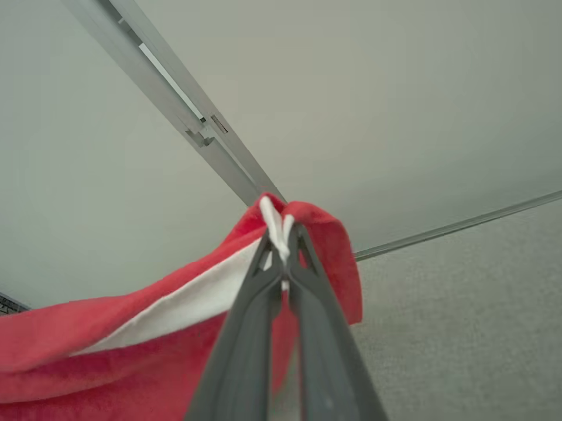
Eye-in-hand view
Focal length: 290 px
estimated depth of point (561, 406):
0.159 m.
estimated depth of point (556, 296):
0.202 m.
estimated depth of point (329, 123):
0.459 m.
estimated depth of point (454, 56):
0.385 m.
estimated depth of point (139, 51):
0.409 m.
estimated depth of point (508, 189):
0.512 m.
